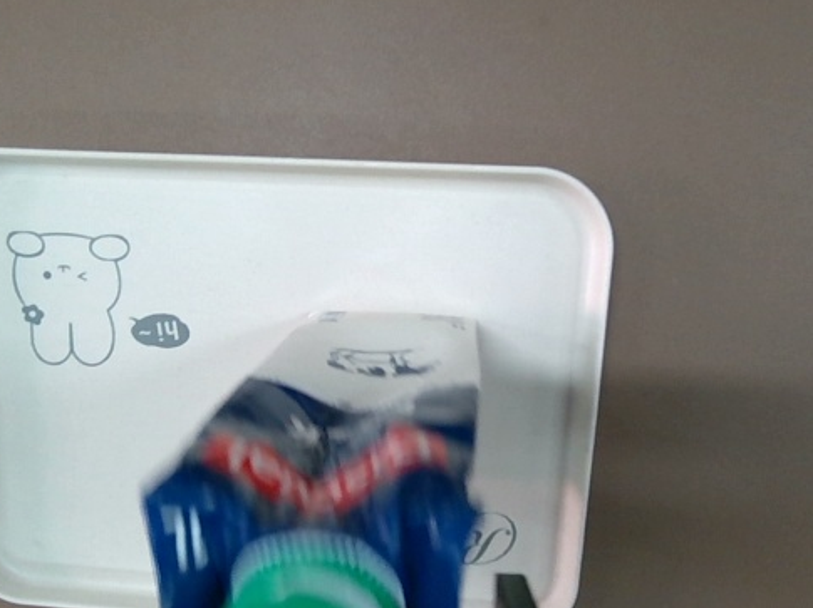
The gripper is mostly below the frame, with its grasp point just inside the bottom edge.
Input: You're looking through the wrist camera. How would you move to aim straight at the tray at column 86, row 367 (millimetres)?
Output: 145 mm left; 43 mm up
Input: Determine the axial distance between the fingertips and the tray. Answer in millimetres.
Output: 158 mm
